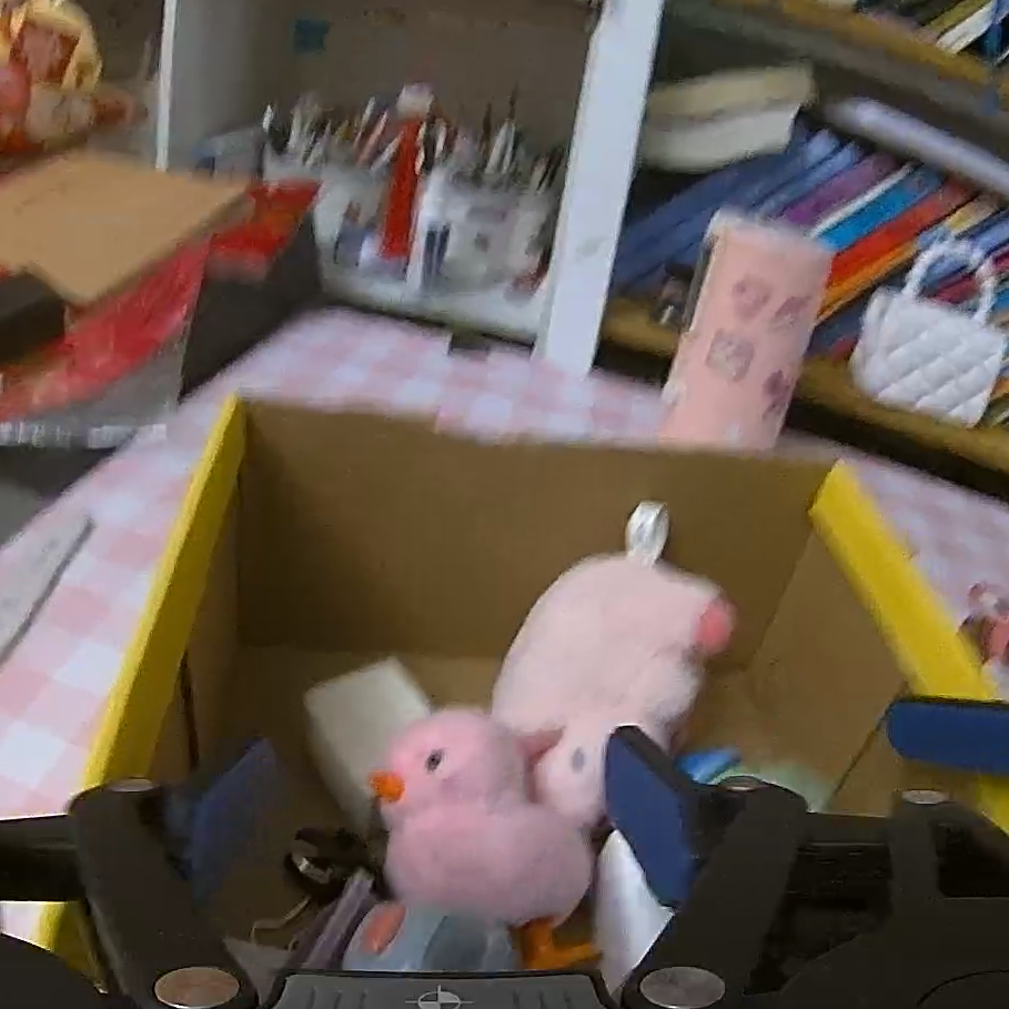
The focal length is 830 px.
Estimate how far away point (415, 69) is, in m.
0.820
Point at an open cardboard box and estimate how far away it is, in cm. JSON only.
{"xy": [508, 487], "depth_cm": 31.1}
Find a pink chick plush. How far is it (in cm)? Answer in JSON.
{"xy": [477, 814], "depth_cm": 23.0}
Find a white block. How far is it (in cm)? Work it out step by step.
Location: (361, 714)
Opposite edges: (318, 770), (432, 709)
Size in the image = sqrt((432 - 318)^2 + (770 - 709)^2) = 129 px
True size ≈ 4.7 cm
Distance = focal length * true size / size in the image = 830 * 4.7 / 129 = 30.2 cm
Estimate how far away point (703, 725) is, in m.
0.349
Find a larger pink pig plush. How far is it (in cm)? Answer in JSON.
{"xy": [608, 656], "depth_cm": 28.2}
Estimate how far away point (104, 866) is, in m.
0.077
